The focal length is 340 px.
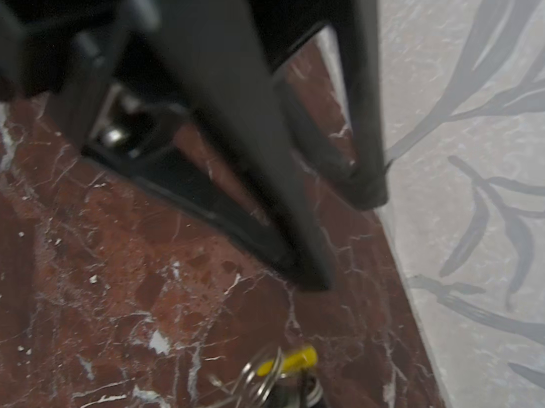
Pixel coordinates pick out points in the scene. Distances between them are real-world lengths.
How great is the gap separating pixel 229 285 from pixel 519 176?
39.1 centimetres

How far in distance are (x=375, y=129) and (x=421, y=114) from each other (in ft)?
1.590

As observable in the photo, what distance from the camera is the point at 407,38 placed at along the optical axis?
0.551 m

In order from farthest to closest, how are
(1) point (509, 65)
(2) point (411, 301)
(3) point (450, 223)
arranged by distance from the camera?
1. (2) point (411, 301)
2. (3) point (450, 223)
3. (1) point (509, 65)

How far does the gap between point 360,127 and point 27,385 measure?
29.3 centimetres

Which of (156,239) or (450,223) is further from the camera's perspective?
(450,223)

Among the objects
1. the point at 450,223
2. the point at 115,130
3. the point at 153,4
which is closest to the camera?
the point at 153,4

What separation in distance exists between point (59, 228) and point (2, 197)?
0.048 metres

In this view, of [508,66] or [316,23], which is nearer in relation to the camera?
[316,23]

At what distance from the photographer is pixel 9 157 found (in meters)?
0.309

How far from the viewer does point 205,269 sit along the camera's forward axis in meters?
0.359

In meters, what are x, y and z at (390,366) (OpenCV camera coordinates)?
(0.159, 0.204, 0.437)

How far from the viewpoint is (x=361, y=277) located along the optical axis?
47.3cm

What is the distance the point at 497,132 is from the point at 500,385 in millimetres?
324

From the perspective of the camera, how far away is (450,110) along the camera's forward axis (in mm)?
493

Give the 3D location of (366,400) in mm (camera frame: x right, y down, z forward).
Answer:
(115, 223, 396)

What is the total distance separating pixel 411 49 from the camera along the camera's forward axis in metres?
0.545

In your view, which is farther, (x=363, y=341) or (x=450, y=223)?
(x=450, y=223)

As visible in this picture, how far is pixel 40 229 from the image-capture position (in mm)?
299

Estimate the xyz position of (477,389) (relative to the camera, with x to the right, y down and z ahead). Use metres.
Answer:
(0.296, 0.251, 0.463)

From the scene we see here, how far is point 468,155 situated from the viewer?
47.3 cm

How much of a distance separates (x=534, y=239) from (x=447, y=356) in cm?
20.9

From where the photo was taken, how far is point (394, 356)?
0.447m
